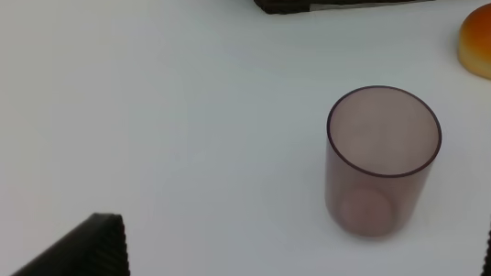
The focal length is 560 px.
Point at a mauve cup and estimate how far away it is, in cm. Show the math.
Location: (383, 130)
Edges: (381, 236), (385, 87)
Size in the image = √((385 - 381)² + (236 - 87)²) = 149 px
Physical size ≈ 10.2 cm
Distance = focal length · physical size / size in the image = 560 · 10.2 / 149 = 38.3 cm
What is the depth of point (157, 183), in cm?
41.9
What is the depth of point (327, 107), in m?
0.465
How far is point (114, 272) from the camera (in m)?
0.108
